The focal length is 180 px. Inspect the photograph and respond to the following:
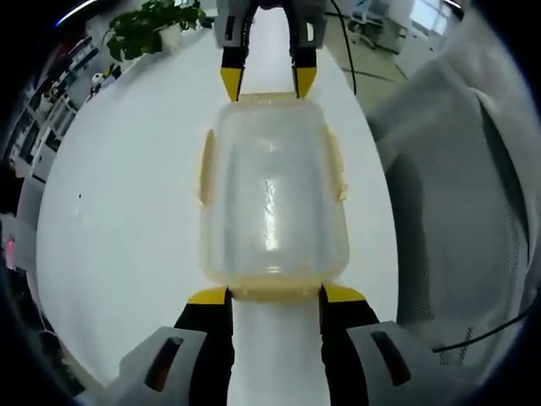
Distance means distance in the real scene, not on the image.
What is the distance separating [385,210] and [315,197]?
103mm

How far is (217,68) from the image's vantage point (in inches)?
12.14

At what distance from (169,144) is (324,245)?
0.872 feet

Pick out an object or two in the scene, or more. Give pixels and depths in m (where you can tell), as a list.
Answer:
- potted plant (152, 26)
- clear plastic food container (271, 194)
- white table (127, 211): 0.206 m
- grey mesh fabric (456, 194)
- black cable (348, 52)

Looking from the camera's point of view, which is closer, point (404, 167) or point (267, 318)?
point (267, 318)

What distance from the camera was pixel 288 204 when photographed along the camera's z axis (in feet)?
0.609

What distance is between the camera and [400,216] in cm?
22.1

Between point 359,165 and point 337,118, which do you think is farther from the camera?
point 337,118

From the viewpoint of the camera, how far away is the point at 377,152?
0.230 m

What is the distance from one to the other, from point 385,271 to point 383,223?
6.0cm

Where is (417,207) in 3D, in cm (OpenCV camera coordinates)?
(20.3, 0.6, 19.7)

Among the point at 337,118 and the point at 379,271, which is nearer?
the point at 379,271

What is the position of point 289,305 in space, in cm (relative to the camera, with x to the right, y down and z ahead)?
(1.5, 10.9, 16.9)

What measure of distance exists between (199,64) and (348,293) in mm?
523

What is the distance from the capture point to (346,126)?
0.244m

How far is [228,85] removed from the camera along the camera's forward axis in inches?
5.95

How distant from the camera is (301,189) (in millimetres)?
190

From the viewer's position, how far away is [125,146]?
247mm
